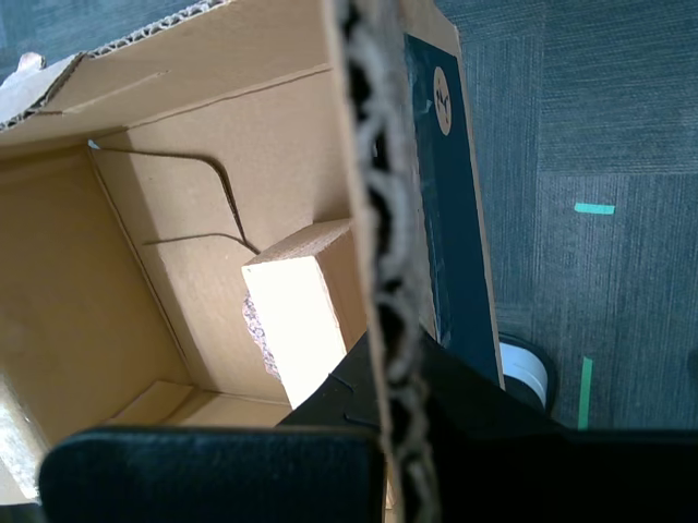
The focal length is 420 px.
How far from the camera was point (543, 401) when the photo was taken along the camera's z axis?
1.014 ft

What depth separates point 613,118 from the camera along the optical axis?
26.0 cm

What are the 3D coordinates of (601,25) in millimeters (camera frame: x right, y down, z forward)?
(146, -143, 252)

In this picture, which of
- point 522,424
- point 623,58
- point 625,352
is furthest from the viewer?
point 625,352

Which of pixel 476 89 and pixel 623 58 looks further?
pixel 476 89

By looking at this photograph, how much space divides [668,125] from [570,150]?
0.052 meters

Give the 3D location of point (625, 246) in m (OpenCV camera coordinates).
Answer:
(0.173, -0.012, 0.273)

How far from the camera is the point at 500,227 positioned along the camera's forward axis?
30.7 cm

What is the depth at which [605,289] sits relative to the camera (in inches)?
11.21

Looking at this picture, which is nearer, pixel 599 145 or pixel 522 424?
pixel 522 424

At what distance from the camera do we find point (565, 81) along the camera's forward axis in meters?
0.267

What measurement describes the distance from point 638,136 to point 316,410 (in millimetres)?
281

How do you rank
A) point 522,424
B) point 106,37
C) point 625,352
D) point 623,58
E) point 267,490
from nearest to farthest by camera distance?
point 267,490
point 522,424
point 623,58
point 625,352
point 106,37

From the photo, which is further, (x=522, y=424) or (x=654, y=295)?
(x=654, y=295)

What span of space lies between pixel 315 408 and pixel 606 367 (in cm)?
30.0

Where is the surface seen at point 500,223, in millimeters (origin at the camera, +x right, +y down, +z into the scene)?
(103, -30, 307)

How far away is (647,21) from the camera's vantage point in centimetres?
24.2

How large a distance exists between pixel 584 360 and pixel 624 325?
3.7 cm

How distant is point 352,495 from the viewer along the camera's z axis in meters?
0.037

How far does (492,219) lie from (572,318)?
90mm

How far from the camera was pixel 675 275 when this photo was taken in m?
0.265

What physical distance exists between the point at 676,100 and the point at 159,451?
12.26 inches

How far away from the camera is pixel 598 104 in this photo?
26.2 cm
